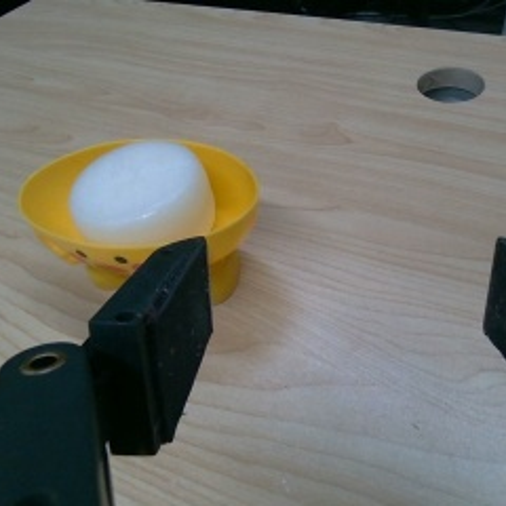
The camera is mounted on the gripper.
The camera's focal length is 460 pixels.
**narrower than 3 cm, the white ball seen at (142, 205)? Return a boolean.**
false

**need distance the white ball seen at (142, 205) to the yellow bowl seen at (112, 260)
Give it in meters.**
0.027 m

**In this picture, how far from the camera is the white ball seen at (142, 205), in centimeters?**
20.3 cm

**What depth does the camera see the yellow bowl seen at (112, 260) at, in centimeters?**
20.0 cm

